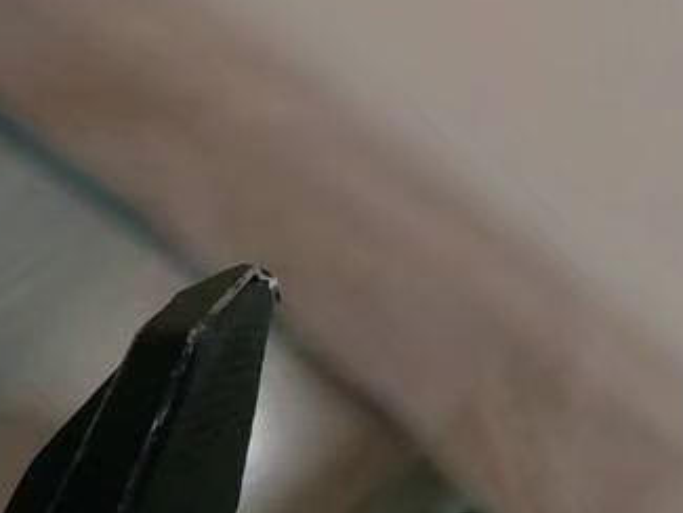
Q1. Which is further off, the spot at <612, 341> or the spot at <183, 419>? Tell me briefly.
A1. the spot at <612, 341>

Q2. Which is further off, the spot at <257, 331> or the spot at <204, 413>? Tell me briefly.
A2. the spot at <257, 331>

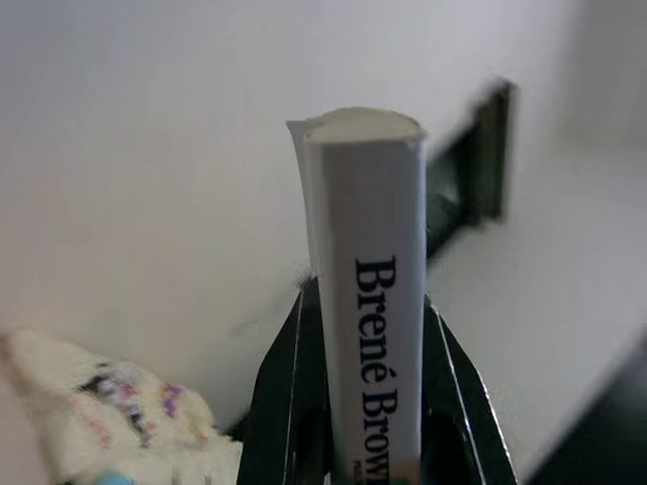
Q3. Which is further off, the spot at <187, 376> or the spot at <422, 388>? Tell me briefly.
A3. the spot at <187, 376>

